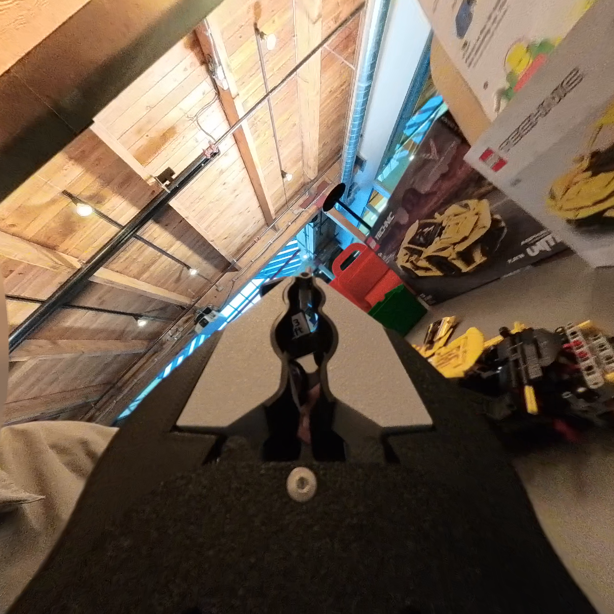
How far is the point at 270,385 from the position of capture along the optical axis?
74mm

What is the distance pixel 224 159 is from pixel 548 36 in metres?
4.003

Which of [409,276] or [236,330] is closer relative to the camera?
[236,330]

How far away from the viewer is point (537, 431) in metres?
0.188

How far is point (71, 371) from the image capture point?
163.97 inches

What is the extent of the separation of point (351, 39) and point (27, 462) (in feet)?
17.757

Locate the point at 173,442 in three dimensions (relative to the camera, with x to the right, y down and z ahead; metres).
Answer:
(-0.031, 0.032, 0.060)

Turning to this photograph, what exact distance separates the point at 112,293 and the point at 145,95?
2.607 metres

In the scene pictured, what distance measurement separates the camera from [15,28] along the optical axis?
1.214 metres

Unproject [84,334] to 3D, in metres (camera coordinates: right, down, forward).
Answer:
(-3.370, 0.423, 3.897)

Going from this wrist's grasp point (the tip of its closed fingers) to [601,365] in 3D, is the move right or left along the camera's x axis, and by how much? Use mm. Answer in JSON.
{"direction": "right", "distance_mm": 194}

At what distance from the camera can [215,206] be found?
4112 millimetres

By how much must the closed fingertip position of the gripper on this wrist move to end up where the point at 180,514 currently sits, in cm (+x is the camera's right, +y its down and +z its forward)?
(-2.2, 5.2, -10.7)

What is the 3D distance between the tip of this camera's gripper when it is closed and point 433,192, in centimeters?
41.9

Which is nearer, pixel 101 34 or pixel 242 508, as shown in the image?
pixel 242 508

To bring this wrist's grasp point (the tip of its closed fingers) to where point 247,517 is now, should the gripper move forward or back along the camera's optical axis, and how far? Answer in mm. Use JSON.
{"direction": "back", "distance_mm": 107}

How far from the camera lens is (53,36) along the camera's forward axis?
4.222 feet

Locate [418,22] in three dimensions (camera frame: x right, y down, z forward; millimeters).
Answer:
(1373, -3491, 3165)

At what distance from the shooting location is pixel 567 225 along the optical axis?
10.61 inches

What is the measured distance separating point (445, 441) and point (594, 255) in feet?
1.167

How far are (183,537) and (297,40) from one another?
14.493 ft

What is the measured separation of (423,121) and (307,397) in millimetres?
5917

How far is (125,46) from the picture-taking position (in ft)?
4.146

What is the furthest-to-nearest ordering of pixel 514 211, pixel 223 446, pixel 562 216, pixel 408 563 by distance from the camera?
pixel 514 211 > pixel 562 216 > pixel 223 446 > pixel 408 563

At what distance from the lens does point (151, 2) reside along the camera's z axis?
1.289 meters

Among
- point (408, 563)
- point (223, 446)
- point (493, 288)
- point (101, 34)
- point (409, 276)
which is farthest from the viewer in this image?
point (101, 34)

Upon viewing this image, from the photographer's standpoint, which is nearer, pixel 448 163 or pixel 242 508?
pixel 242 508
